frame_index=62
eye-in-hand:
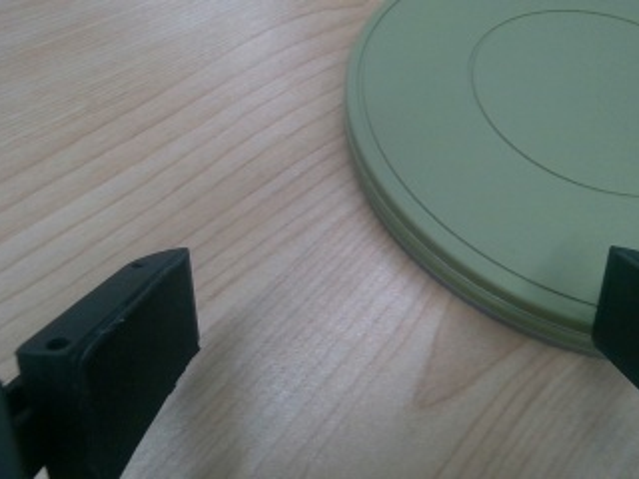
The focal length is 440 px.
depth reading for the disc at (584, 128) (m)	0.12
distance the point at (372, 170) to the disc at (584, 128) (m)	0.06
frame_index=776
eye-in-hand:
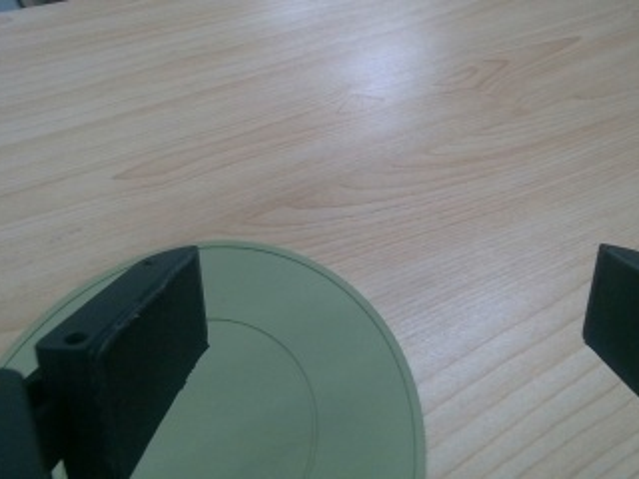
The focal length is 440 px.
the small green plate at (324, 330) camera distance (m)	0.17
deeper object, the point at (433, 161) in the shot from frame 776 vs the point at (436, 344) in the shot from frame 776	point at (433, 161) in the shot from frame 776
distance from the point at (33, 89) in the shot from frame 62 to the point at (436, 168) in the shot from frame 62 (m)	0.14
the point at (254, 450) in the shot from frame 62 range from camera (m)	0.10
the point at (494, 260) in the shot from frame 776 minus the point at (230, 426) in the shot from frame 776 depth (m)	0.05
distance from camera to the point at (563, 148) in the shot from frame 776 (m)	0.24
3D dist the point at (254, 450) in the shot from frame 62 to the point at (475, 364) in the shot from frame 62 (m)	0.06
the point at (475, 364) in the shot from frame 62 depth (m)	0.11
